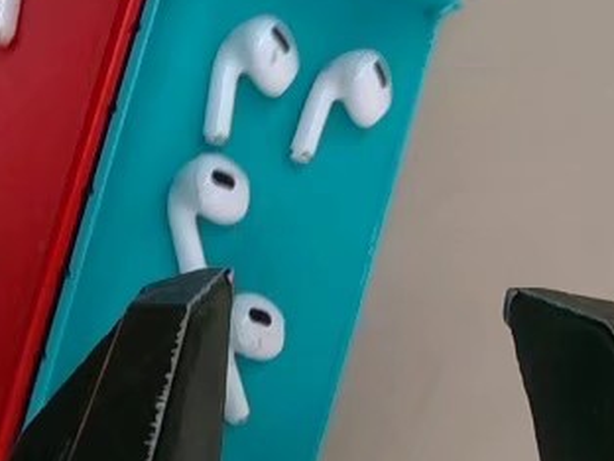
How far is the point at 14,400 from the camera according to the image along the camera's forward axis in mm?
151

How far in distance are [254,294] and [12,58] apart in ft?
0.239

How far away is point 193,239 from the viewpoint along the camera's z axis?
0.175 metres

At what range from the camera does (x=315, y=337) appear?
0.189 meters

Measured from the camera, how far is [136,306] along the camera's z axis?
7.8 cm

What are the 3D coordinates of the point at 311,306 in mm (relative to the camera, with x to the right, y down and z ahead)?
(1, 18, 188)

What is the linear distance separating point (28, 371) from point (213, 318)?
8.2cm

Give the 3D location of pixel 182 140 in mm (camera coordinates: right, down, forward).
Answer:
(-28, -20, 177)

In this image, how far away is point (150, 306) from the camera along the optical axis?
7.8 centimetres

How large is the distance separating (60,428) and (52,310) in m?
0.093

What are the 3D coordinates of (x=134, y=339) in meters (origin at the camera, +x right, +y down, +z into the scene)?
(-0.016, 0.010, 0.073)

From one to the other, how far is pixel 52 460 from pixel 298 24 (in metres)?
0.139

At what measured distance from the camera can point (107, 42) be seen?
0.164m

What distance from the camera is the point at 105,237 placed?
0.565 feet

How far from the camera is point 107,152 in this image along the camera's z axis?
15.2 centimetres

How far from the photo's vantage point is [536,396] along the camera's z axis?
9.3 cm
